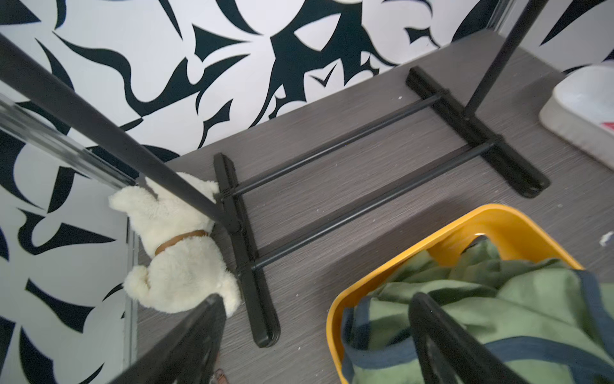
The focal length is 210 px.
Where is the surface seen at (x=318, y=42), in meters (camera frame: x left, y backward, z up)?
(-0.013, -0.518, 0.321)

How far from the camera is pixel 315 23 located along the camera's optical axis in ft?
1.591

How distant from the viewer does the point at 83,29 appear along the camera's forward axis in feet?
1.125

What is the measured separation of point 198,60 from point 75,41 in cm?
17.8

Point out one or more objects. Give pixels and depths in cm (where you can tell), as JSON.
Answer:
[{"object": "plush dog", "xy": [180, 253], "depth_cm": 35.0}, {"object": "white tray", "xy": [582, 109]}]

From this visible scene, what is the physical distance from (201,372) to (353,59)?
65.4 centimetres

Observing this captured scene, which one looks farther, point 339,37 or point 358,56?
point 358,56

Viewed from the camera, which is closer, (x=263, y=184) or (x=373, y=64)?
(x=263, y=184)

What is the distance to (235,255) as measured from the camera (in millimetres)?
398

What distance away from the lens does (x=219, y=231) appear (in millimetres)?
456

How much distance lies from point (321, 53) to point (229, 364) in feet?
2.076

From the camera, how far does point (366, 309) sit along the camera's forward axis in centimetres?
25.3

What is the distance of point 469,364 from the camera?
0.198 feet

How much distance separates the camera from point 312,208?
461 mm

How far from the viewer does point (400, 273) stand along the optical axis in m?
0.326

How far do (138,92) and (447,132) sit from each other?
681 millimetres

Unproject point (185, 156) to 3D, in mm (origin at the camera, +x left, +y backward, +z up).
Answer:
(343, -579, 72)

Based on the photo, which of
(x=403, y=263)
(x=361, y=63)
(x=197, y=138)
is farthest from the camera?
(x=361, y=63)
